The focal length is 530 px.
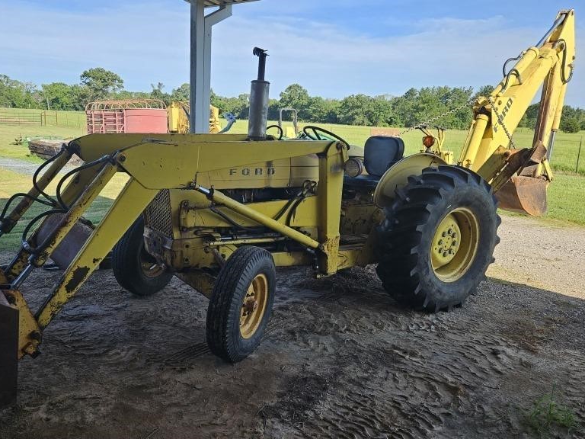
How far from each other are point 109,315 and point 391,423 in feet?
7.95

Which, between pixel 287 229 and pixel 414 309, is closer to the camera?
pixel 287 229

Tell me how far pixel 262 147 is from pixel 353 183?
1.59m

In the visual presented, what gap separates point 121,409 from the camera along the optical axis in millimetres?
2878

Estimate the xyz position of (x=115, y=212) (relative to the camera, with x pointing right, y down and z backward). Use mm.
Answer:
(-1037, -42, -3037)

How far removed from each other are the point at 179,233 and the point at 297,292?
1700mm

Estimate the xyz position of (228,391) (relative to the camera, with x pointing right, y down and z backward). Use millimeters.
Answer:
(-385, 1036, -3167)

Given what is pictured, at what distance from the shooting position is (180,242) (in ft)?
12.4

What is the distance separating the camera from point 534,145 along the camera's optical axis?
5.84 meters

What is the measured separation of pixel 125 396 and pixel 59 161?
1894mm

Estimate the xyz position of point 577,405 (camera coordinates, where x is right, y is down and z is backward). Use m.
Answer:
(1.72, 1.12, -3.30)

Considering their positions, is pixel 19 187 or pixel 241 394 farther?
pixel 19 187

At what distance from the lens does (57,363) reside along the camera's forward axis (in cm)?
335

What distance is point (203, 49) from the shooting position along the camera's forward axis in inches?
354

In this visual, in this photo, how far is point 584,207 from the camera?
39.0 feet

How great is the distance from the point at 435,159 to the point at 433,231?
94cm

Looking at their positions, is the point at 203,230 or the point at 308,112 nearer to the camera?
the point at 203,230

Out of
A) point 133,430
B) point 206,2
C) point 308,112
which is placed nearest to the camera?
point 133,430

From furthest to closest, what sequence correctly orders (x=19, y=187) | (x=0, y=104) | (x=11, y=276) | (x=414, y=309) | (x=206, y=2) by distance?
1. (x=0, y=104)
2. (x=19, y=187)
3. (x=206, y=2)
4. (x=414, y=309)
5. (x=11, y=276)

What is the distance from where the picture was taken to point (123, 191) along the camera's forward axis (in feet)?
10.1

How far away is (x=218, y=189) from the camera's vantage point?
3987 millimetres

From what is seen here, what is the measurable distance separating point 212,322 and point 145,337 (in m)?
0.83

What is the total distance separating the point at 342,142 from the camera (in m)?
4.33
